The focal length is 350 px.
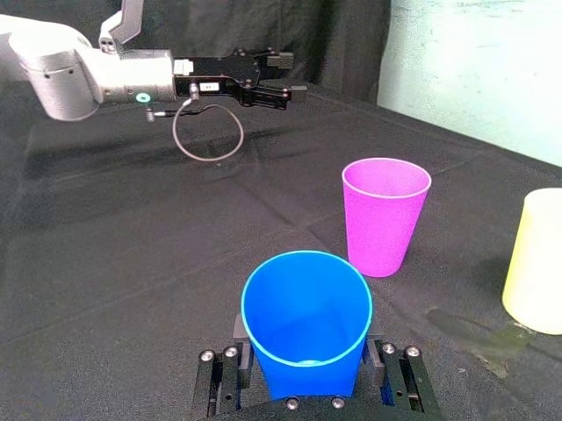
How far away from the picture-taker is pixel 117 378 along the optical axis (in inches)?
8.58

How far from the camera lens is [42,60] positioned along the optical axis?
334mm

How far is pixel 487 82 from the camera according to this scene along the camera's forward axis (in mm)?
731

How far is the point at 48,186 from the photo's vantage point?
44.2 cm

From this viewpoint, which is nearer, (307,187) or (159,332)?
(159,332)

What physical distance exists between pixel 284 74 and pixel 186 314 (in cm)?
76.9

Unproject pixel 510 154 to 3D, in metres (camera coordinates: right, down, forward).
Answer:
(0.303, -0.082, 0.460)

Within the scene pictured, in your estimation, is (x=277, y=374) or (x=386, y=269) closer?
(x=277, y=374)

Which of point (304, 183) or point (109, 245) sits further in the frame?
point (304, 183)

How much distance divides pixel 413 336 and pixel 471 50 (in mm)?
746

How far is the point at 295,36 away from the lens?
0.826 m

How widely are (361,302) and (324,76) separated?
0.884m

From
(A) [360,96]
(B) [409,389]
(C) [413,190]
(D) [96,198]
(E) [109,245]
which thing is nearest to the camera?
(B) [409,389]

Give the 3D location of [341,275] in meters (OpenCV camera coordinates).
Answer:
(0.029, 0.030, 0.175)

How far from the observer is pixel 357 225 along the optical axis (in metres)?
0.257

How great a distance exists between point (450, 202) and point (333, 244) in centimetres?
15.0

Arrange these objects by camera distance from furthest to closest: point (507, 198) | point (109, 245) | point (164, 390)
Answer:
point (507, 198)
point (109, 245)
point (164, 390)

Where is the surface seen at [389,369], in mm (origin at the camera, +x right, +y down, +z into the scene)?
(45, 66, 147)

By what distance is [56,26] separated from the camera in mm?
360

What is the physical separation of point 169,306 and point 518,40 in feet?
2.562

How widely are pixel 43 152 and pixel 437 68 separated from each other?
842 millimetres

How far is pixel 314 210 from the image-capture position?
1.213ft

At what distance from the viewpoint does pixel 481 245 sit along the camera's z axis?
1.021 feet
